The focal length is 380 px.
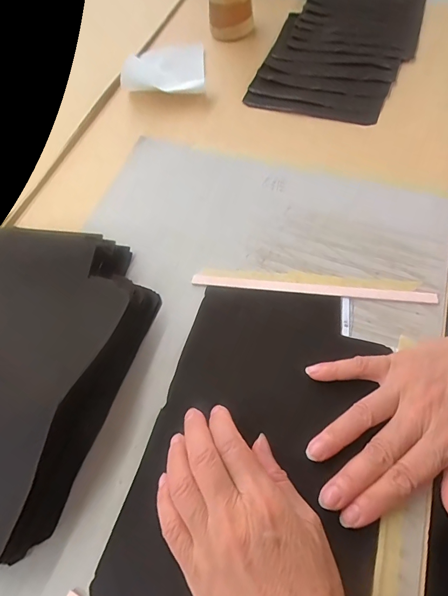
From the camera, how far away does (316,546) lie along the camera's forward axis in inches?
8.74

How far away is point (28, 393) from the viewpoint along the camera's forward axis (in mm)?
288

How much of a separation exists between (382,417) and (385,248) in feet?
0.547

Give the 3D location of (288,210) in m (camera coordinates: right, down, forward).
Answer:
(0.068, -0.092, 0.402)

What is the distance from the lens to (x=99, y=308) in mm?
317

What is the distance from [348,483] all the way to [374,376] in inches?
3.17

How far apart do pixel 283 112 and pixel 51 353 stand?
0.380m

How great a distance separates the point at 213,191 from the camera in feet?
1.364

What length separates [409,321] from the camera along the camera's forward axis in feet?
1.075

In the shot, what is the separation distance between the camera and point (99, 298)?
0.321 metres

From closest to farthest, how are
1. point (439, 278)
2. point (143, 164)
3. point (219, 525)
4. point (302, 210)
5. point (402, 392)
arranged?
point (219, 525)
point (402, 392)
point (439, 278)
point (302, 210)
point (143, 164)

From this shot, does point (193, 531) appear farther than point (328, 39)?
No

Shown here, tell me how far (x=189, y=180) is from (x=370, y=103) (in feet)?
0.791

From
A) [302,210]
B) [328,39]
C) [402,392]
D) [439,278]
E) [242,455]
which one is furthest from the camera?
[328,39]

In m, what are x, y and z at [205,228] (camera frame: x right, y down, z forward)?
(-0.019, -0.072, 0.399)

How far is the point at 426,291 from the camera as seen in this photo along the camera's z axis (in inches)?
13.32

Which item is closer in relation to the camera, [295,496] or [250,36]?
[295,496]

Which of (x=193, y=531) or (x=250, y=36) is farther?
(x=250, y=36)

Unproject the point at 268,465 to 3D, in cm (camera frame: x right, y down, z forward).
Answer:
(3.1, 11.5, 26.3)

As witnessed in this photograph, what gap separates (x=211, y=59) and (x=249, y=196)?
269 millimetres

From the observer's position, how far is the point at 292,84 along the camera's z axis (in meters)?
0.484

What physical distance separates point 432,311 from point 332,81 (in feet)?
1.069

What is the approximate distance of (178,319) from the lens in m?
0.353
